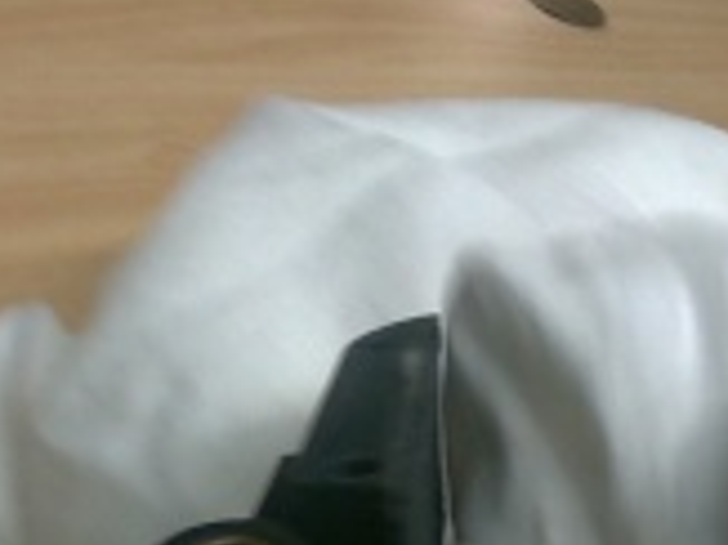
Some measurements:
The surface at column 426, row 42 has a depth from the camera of 16 inches.
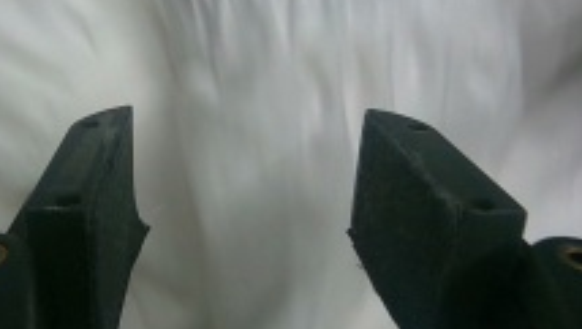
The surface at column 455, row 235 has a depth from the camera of 3 inches.
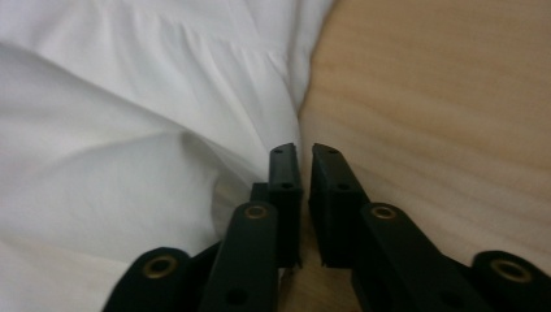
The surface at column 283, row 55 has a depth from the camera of 6 inches.
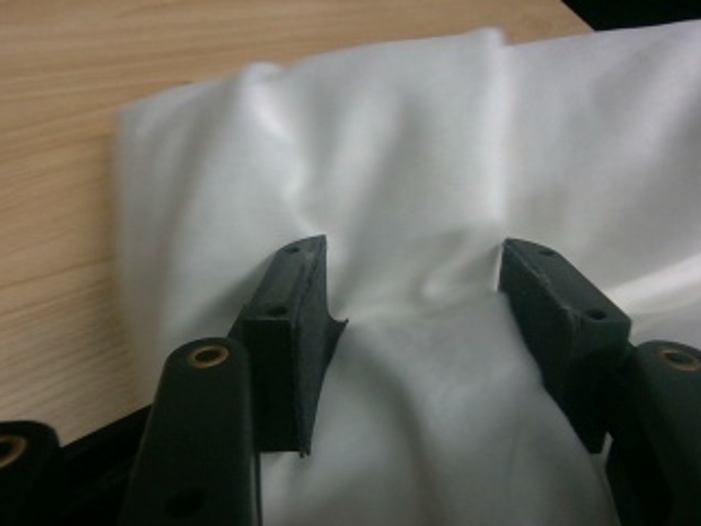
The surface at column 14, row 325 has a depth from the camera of 5 inches.
